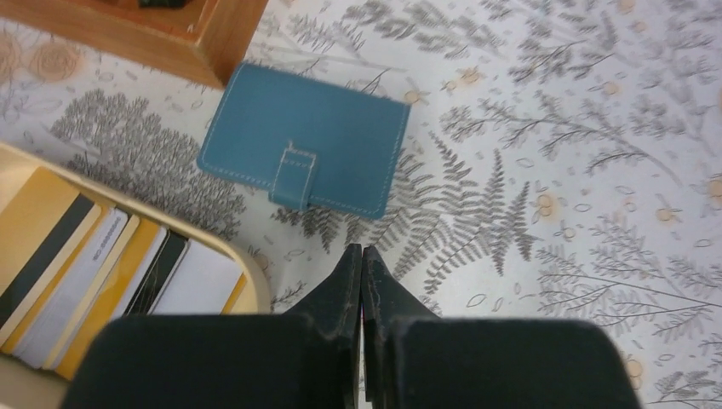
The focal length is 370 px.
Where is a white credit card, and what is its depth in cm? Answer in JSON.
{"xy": [206, 276], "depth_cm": 20.3}
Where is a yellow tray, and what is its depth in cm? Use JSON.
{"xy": [31, 389], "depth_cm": 16.9}
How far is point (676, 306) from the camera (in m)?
0.222
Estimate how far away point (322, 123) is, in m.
0.205
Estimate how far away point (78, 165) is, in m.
0.217
